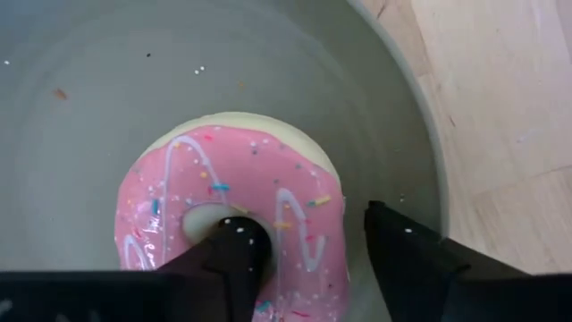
(1) If only the gripper can move, must it move right to line up with the grey plate @ (x=81, y=99)?
(1) No (2) Yes
Solution: (1)
(2) in this photo, which way does the pink donut @ (x=234, y=215) have to slide to end up at the grey plate @ (x=81, y=99): right or left?
(1) right (2) left
Solution: (2)
(3) Can you tell me whether the gripper should move up or down in the image to get closer to the grey plate @ (x=81, y=99)?
(1) down (2) up
Solution: (2)
(4) In screen terms, is the grey plate @ (x=81, y=99) up or down from the pink donut @ (x=234, y=215)?
(1) up (2) down
Solution: (1)
